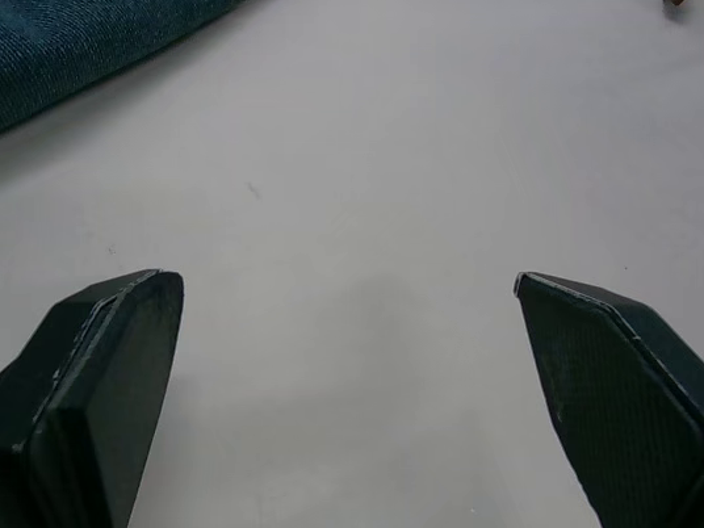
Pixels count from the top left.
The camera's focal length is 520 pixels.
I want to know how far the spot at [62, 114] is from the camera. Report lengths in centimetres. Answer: 16.1 centimeters
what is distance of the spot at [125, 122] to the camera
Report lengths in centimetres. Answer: 16.5 centimeters
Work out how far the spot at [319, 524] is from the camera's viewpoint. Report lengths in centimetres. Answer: 10.9 centimeters
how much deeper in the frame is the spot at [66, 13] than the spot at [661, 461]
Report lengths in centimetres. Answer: 8.2 centimeters
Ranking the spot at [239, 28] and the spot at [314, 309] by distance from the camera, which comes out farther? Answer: the spot at [239, 28]
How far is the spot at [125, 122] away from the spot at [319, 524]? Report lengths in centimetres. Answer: 13.4 centimeters
